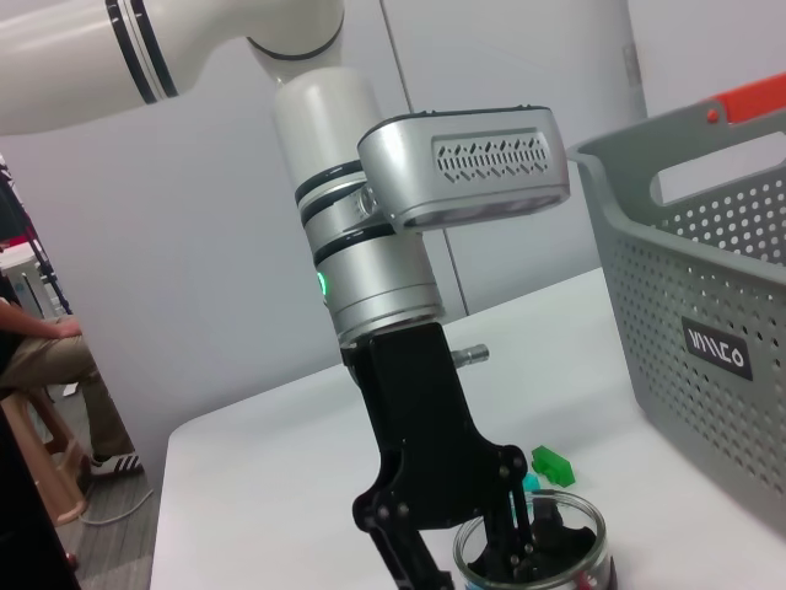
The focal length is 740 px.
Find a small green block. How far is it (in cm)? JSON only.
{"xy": [553, 466], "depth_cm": 49.3}
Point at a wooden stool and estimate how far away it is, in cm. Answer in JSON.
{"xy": [55, 478], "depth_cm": 248.5}
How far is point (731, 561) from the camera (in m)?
0.387
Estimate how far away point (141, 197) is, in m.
0.780
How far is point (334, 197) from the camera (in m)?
0.369
